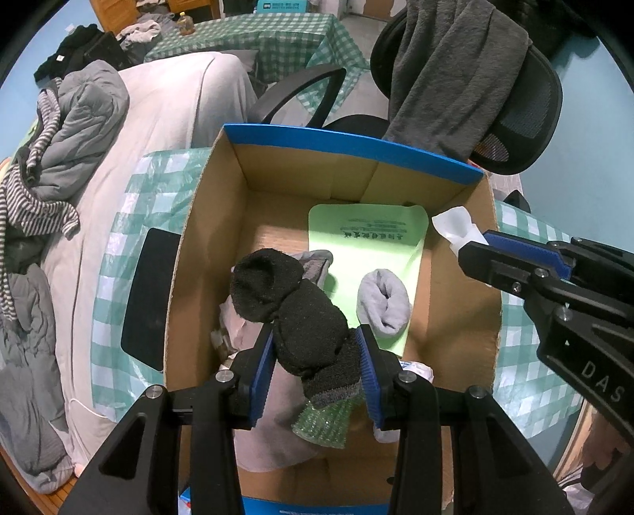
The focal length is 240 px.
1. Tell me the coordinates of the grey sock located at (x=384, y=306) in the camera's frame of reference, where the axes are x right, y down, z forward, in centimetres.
(6.0, 3.5, 20.8)
